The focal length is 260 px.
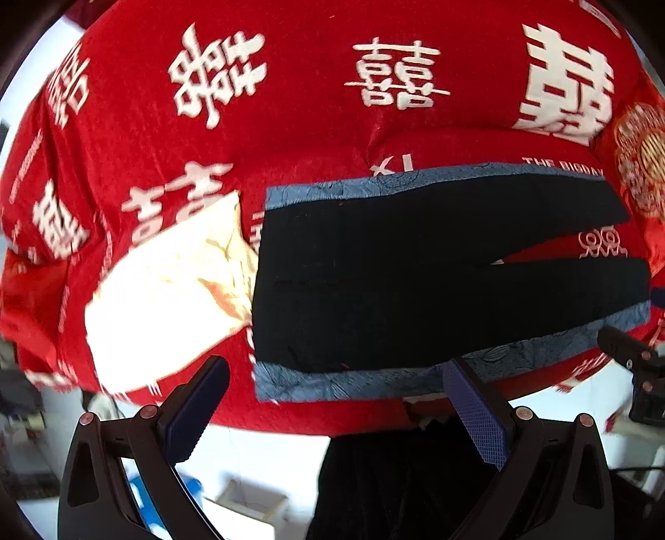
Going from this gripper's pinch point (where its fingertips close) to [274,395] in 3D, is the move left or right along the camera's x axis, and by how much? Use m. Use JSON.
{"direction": "left", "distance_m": 0.084}

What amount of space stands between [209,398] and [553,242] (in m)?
0.497

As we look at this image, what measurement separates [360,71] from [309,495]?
1.270m

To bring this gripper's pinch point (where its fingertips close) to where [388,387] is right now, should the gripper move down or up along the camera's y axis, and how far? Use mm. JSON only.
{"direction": "down", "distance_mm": 102}

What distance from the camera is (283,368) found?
13.31 inches

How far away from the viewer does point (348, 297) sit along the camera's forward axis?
0.354 metres

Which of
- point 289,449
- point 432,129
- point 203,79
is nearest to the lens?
point 203,79

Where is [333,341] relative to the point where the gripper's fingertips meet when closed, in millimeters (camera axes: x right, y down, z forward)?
(-1, 44, 208)

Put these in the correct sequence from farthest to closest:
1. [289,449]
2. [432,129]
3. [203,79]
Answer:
[289,449] → [432,129] → [203,79]

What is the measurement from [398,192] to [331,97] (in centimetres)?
22.0

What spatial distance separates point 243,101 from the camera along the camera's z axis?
35.7 cm

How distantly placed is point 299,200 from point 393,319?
254 mm

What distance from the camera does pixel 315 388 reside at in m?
0.323

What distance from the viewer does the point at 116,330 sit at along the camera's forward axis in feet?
1.432

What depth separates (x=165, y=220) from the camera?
1.696ft

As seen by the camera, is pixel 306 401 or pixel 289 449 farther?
pixel 289 449

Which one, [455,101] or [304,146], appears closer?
[455,101]

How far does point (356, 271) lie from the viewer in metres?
0.368

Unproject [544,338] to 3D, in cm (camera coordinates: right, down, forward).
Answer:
(31.1, 8.3, 28.2)

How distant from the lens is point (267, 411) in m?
0.363

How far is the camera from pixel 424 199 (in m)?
0.393

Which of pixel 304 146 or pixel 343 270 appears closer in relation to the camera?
pixel 343 270

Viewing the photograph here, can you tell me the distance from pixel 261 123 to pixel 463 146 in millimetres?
403

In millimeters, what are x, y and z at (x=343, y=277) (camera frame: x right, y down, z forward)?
(12, -7, 367)

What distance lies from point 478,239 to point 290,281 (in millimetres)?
295

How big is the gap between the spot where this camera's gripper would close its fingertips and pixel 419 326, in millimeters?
224

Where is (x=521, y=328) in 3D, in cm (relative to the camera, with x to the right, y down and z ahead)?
(26.6, 6.5, 29.3)
